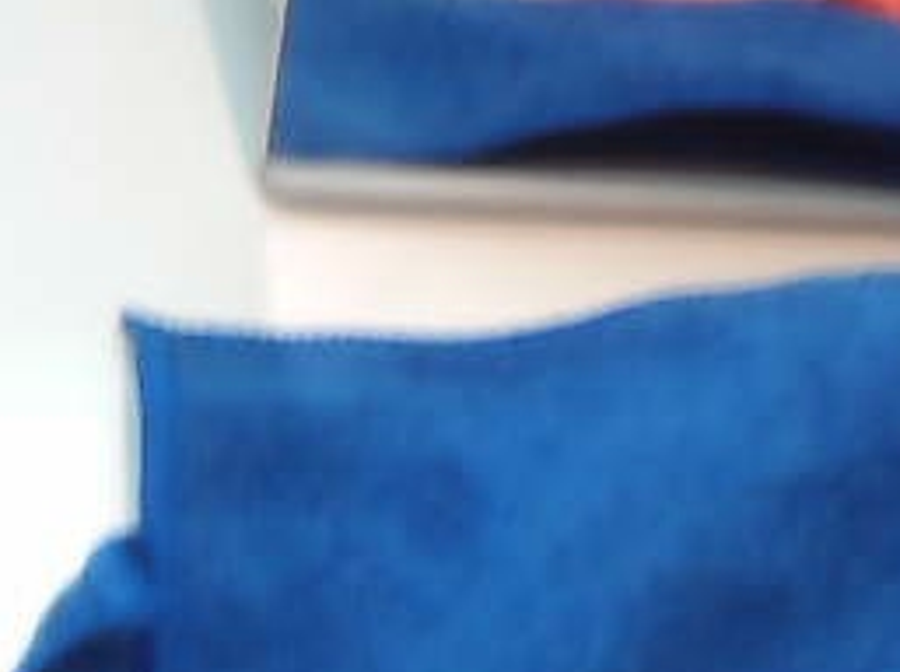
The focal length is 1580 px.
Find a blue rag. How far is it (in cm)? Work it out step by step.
Location: (831, 92)
Edge pixels: (749, 161), (760, 1)
Apparent size = sqrt((760 - 749)^2 + (161 - 1)^2) = 160 px
Real size: about 3.0 cm
Distance = focal length * real size / apparent size = 1580 * 3.0 / 160 = 29.6 cm
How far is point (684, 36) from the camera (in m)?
0.28
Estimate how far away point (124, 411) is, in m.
0.23
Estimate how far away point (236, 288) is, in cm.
25.1
